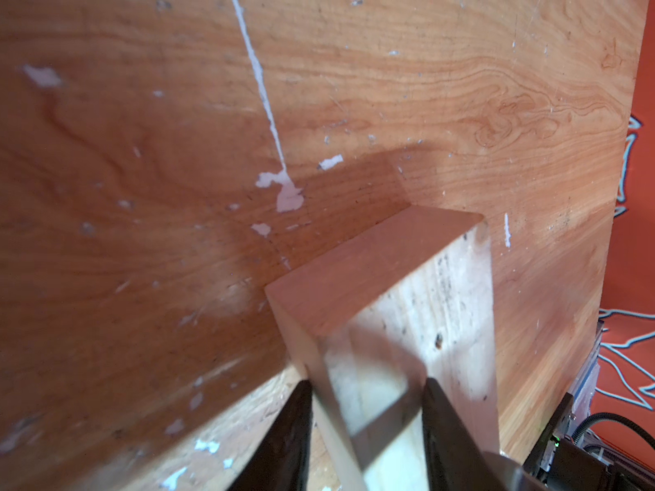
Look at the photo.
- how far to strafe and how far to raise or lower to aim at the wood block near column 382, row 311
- 0.4cm to the right, 3.7cm up
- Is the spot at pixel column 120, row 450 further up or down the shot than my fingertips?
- down
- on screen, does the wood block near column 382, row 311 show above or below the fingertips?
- above
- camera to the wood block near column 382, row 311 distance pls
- 7.6cm
